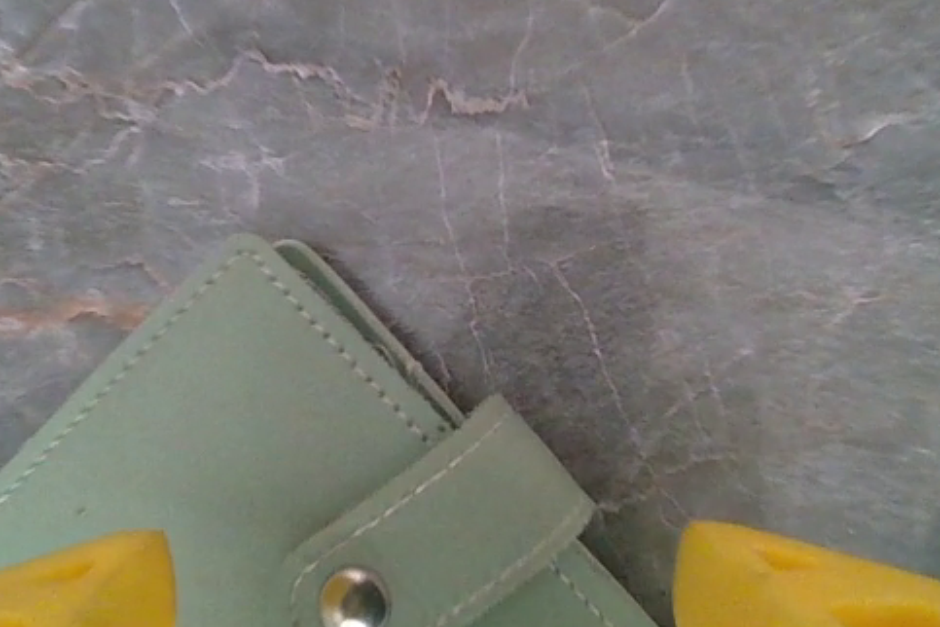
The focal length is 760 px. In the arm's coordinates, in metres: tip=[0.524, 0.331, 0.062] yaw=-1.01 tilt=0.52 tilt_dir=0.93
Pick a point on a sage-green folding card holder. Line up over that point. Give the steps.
Sage-green folding card holder: at (259, 425)
Spot straight below the gripper: (437, 527)
Offset right in the picture ≈ -0.027 m
Offset up in the picture ≈ 0.013 m
Picture right, in the arm's axes = (cos(yaw), sin(yaw)) = (cos(-1.01), sin(-1.01)) = (0.532, -0.847)
Picture up, in the arm's axes = (-sin(yaw), cos(yaw)) = (0.847, 0.532)
Move = offset right × picture right + offset up × picture up = -0.027 × (0.532, -0.847) + 0.013 × (0.847, 0.532) = (-0.003, 0.030) m
Goal = tip + move = (0.524, 0.331) + (-0.003, 0.030) = (0.521, 0.361) m
Distance to move = √((-0.003)² + 0.030²) = 0.030 m
Lined up before the move (within 0.02 m)? 0.030 ≥ 0.02, so no
